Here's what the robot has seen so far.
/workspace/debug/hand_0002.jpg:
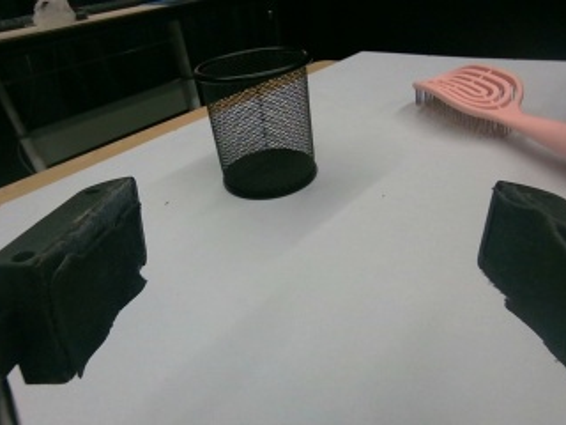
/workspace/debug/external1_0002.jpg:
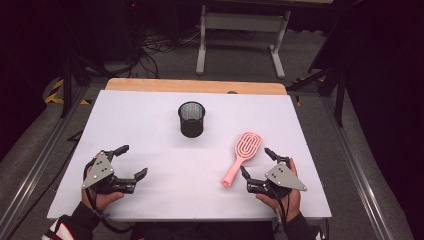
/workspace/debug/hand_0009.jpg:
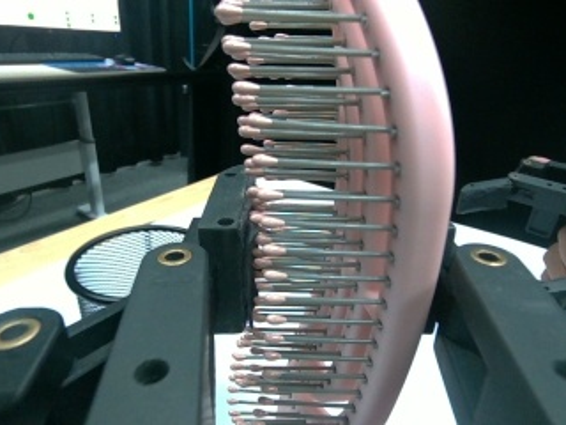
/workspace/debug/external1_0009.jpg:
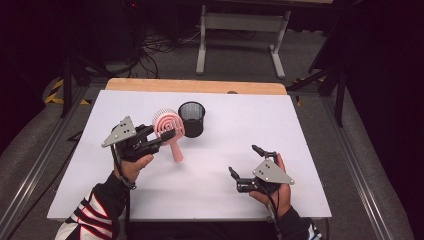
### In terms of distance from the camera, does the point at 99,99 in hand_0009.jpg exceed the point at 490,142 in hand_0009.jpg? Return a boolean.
True

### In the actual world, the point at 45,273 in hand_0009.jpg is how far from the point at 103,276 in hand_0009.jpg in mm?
About 179 mm, straight-line.

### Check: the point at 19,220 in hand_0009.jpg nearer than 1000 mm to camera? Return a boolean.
False

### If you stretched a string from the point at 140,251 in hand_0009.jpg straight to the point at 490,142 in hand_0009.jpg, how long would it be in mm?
Somewhere around 944 mm.

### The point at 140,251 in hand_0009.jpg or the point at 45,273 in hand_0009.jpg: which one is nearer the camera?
The point at 140,251 in hand_0009.jpg.

